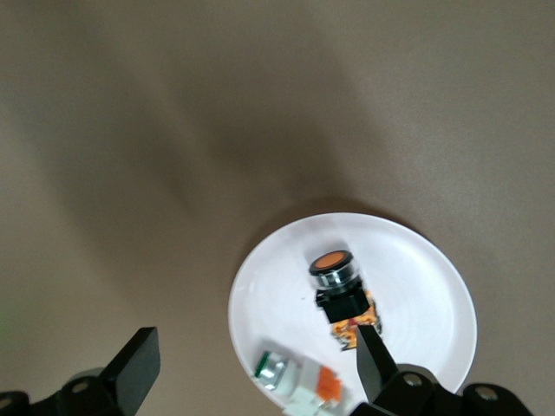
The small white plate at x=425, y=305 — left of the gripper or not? nope
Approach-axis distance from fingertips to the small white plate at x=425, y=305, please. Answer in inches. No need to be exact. 3 in
